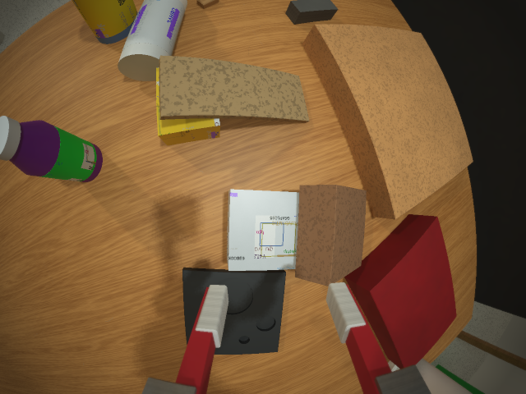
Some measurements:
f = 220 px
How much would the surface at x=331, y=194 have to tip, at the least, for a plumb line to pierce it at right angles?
55°
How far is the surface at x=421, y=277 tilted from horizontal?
0°
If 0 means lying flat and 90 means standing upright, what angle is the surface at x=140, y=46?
5°
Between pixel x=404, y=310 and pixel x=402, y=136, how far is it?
222mm
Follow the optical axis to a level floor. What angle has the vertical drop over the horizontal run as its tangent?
79°
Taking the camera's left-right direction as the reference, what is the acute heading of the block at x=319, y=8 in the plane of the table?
28°
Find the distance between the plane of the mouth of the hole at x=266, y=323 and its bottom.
5mm
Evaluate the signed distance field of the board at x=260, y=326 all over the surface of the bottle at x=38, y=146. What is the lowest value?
146mm
